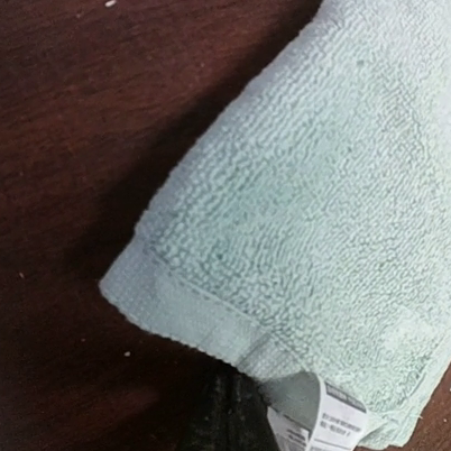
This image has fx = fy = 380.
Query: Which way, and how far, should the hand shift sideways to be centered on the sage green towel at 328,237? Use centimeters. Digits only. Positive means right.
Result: 2.6
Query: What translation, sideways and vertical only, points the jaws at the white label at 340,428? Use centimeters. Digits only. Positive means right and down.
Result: 3.0, 0.3
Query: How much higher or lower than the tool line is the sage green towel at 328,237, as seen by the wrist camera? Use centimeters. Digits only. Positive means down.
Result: -3.8
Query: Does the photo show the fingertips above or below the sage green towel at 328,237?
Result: below
